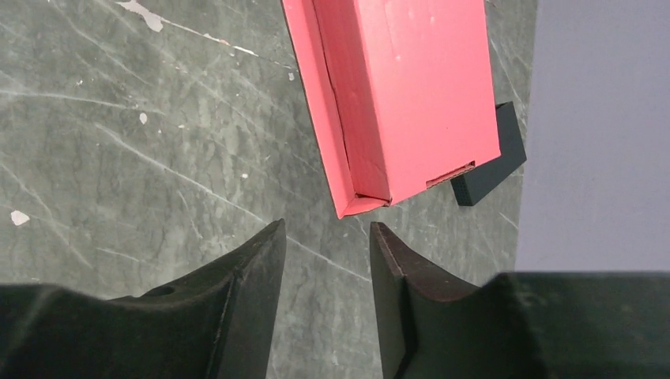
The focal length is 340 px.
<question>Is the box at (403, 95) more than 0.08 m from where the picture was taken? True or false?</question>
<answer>true</answer>
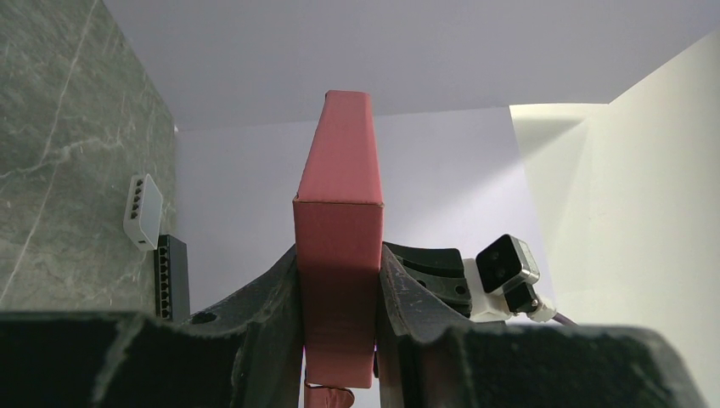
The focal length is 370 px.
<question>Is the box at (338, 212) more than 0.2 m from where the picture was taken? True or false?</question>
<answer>false</answer>
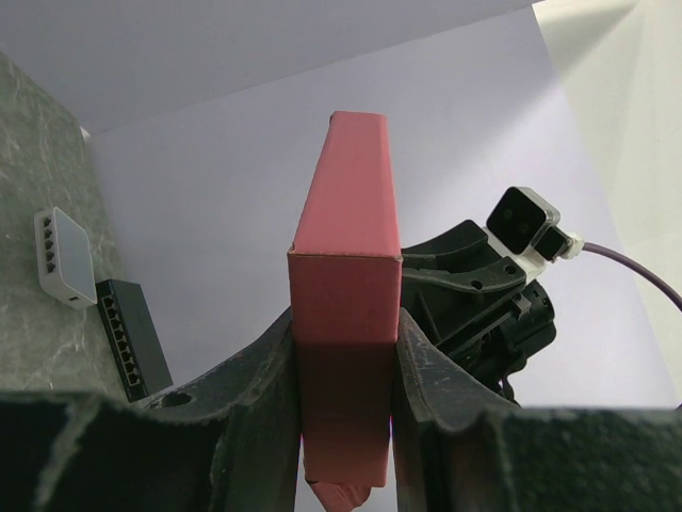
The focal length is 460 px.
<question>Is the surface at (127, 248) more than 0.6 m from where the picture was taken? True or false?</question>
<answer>true</answer>
